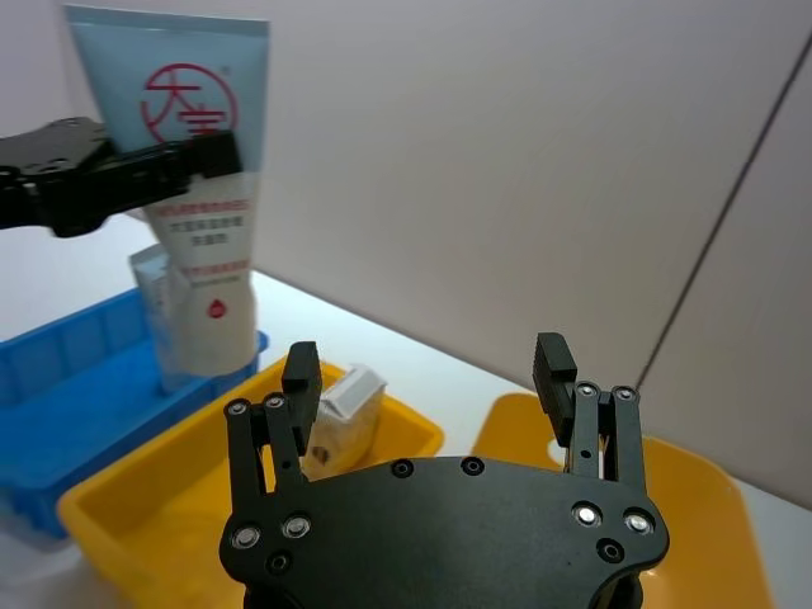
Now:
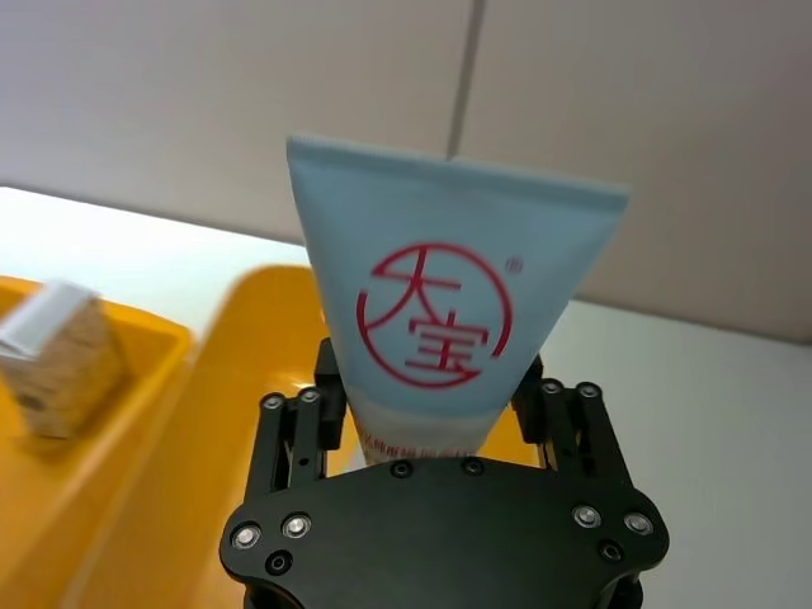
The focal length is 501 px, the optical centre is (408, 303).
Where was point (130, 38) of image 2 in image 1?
[421, 197]
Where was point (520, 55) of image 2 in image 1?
[752, 259]
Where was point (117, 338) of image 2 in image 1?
[378, 421]
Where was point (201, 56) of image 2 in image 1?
[471, 217]
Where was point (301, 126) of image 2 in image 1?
[535, 280]
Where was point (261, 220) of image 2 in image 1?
[473, 347]
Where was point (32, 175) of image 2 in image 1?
[301, 277]
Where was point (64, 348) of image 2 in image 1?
[358, 419]
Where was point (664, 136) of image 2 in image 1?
out of view
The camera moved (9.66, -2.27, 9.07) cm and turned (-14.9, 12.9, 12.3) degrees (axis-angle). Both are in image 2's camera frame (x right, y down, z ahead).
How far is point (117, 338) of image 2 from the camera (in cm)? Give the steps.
Match in image 1: (378, 421)
Lens distortion: small
Corrected for the turn = (378, 421) rotated by (14.9, -12.9, -12.3) degrees = (277, 307)
Disparity in x = 277 - 117 = 160 px
Pixels from centre = 277 - 408 = -131 px
Depth = (focal length * move right - pixels from centre * move ahead) / disparity = (501 * 9.66 - (-131) * 9.07) / 160 = (4839.66 - (-1188.17)) / 160 = 6027.83 / 160 = 37.7 cm
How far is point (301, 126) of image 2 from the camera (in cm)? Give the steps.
Match in image 1: (535, 280)
Lens distortion: small
Corrected for the turn = (535, 280) rotated by (14.9, -12.9, -12.3) degrees = (401, 132)
Disparity in x = 401 - 301 = 100 px
Pixels from centre = 401 - 408 = -7 px
Depth = (focal length * move right - pixels from centre * move ahead) / disparity = (501 * 9.66 - (-7) * 9.07) / 100 = (4839.66 - (-63.49)) / 100 = 4903.15 / 100 = 49.0 cm
